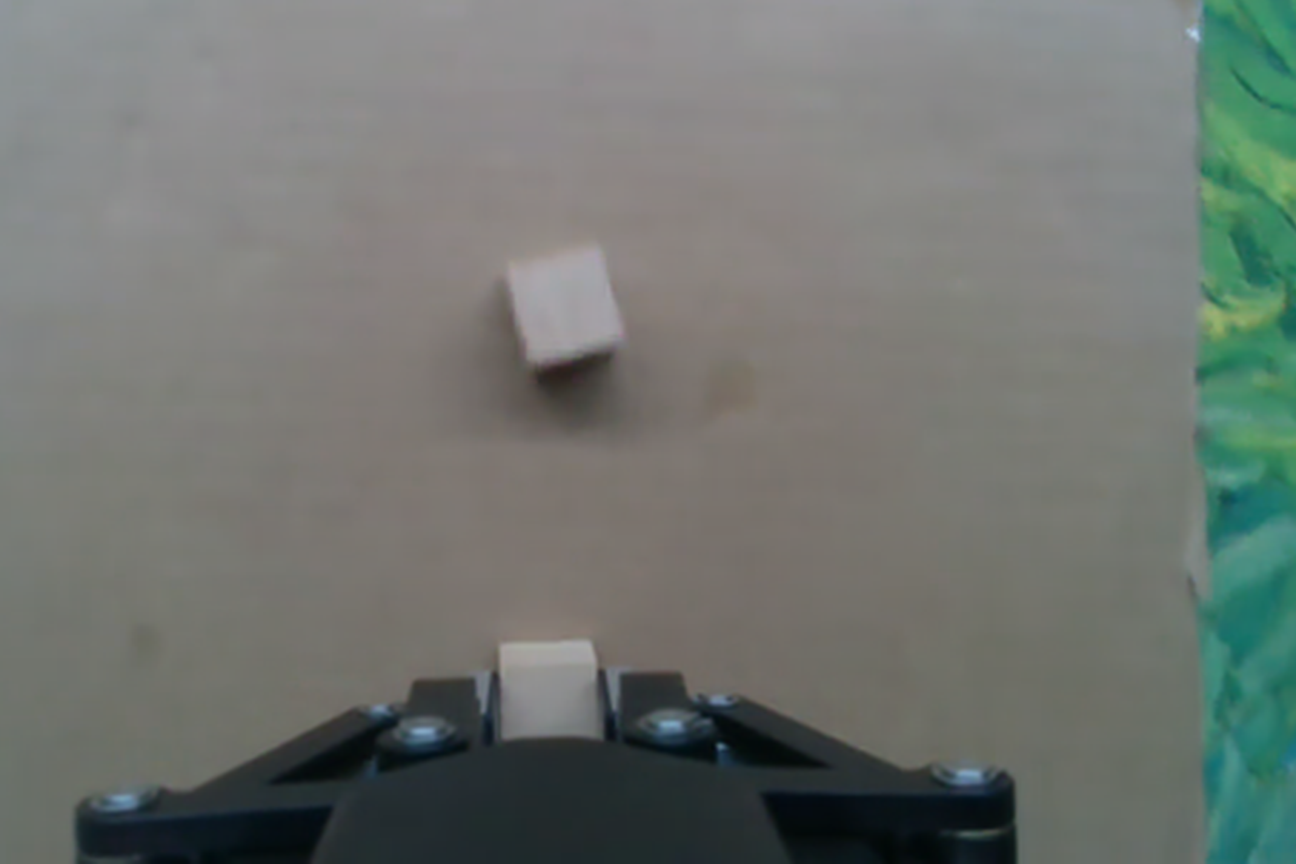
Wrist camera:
Operator: Find the cardboard at 258,87 in the image. Is the block at 565,307 to the right or left of it?
Robot: right
Operator: Does the block at 565,307 measure over 40 millimeters across? Return a boolean.
Robot: false
Operator: Determine whether the cardboard at 258,87 is down or up from the block at 565,307 in the image.
Robot: up
